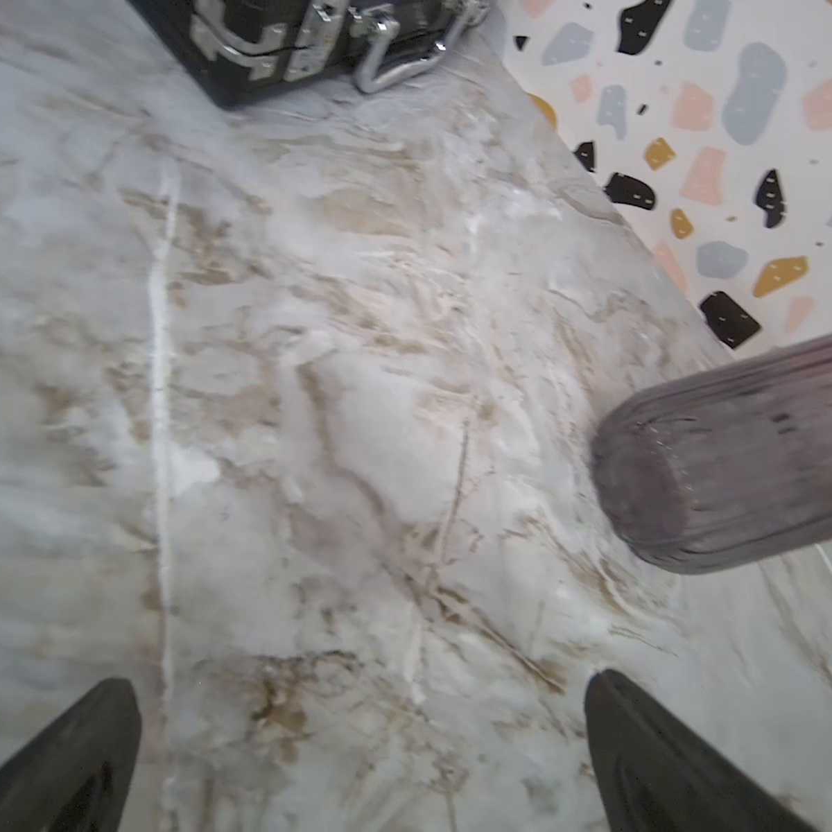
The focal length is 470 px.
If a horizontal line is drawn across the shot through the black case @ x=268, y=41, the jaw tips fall below it.
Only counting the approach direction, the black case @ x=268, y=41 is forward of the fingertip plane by 19.4 cm.
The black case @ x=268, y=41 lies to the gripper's left.
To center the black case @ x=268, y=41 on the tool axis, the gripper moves 4.0 cm to the left and 13.9 cm up.
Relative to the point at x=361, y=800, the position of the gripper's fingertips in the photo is higher.
